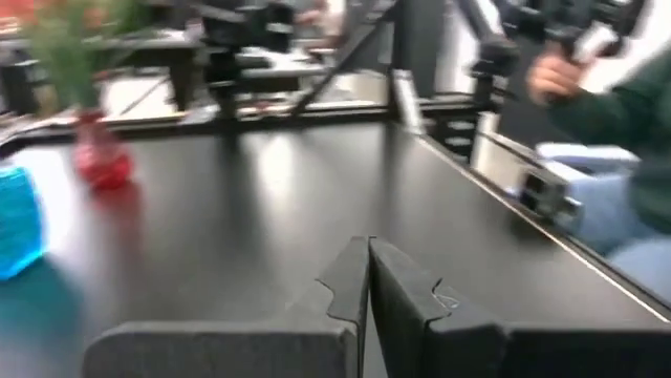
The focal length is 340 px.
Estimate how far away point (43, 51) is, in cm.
40.5
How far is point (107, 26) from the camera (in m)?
0.41
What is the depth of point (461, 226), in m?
0.39
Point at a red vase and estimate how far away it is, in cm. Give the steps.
Position in the image: (103, 162)
Endpoints: (75, 166), (116, 139)
Apparent size = √((116 - 75)² + (166 - 139)²) = 49 px
Physical size ≈ 6.1 cm
Depth = focal length · physical size / apparent size = 340 · 6.1 / 49 = 42.3 cm
